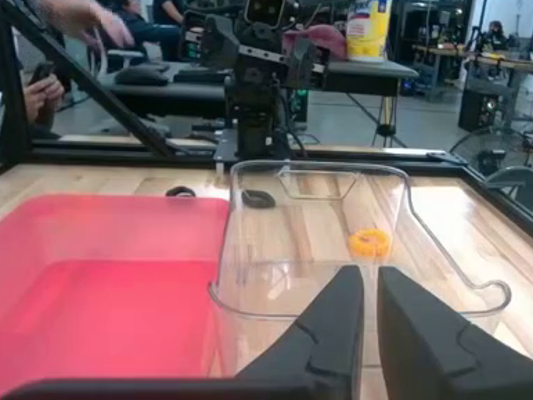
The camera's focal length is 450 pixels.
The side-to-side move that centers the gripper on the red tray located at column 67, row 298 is 24.0 cm left.
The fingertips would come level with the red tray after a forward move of 23.9 cm.
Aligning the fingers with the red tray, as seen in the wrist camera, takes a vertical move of 15.3 cm down.
